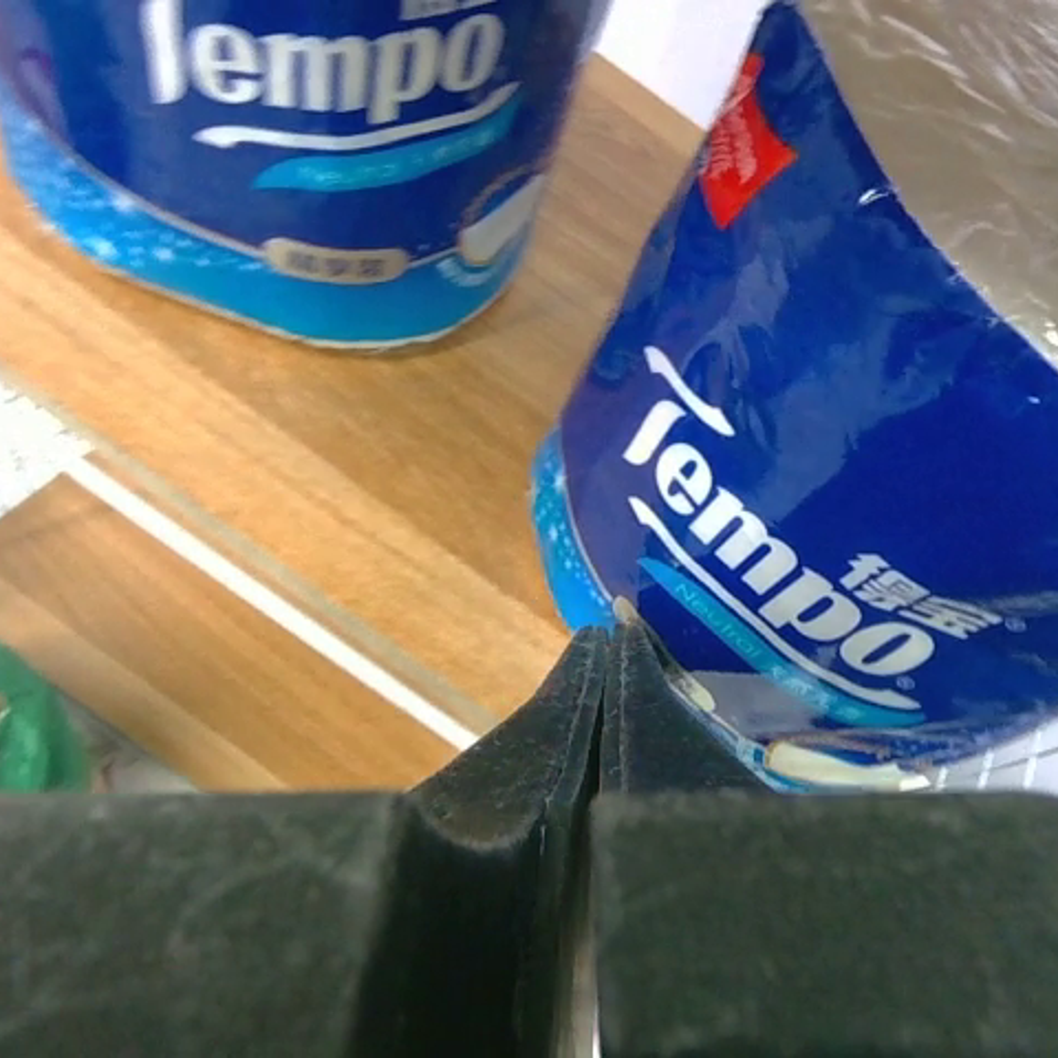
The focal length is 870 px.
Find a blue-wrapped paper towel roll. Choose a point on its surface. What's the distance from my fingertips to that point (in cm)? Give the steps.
Where the fingertips would meet: at (611, 648), depth ≈ 14.9 cm
Blue-wrapped paper towel roll: at (311, 166), depth ≈ 13.7 cm
Forward = object depth − fingertip depth = 13.7 − 14.9 = -1.2 cm
Right of the fingertips ≈ -4.7 cm
Down from the fingertips ≈ -7.8 cm
Distance = √(forward² + right² + down²) = √((-1.2)² + (-4.7)² + (-7.8)²) = 9.2 cm
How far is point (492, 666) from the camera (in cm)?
16.2
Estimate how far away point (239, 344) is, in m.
0.173
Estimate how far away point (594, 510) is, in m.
0.138
